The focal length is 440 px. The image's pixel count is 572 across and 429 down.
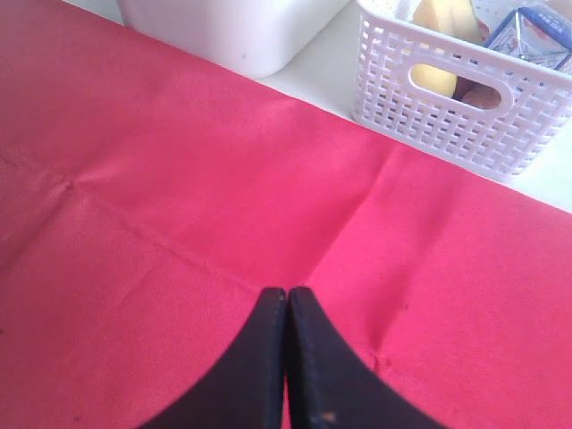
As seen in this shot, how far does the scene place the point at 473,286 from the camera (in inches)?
9.43

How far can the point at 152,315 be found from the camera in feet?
0.74

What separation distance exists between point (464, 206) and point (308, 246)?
98mm

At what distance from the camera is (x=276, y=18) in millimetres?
309

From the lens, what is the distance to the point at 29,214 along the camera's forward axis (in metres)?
0.26

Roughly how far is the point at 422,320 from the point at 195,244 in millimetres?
129

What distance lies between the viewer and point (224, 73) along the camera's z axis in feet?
1.09

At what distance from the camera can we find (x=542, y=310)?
232 mm

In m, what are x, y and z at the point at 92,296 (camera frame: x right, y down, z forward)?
(-0.100, 0.052, 0.232)

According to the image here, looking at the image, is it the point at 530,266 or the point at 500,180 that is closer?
the point at 530,266

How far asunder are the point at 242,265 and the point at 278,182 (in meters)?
0.06

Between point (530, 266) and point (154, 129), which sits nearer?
point (530, 266)

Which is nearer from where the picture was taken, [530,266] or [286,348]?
[286,348]

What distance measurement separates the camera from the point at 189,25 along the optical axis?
0.32 m

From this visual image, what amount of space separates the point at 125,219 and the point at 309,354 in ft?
0.67

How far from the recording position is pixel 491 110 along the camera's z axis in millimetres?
260

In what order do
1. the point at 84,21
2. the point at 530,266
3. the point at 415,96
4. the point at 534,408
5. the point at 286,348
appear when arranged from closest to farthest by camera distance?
the point at 286,348
the point at 534,408
the point at 530,266
the point at 415,96
the point at 84,21

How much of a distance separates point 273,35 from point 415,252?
0.598 feet

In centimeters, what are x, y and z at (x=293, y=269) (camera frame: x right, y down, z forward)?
(0.5, 4.0, 24.4)

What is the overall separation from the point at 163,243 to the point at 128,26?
0.679 feet

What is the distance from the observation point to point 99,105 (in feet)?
1.04

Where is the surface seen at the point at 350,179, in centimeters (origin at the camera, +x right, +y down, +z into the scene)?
(4.2, -1.1, 28.0)

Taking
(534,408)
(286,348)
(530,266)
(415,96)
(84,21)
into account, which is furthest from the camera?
(84,21)
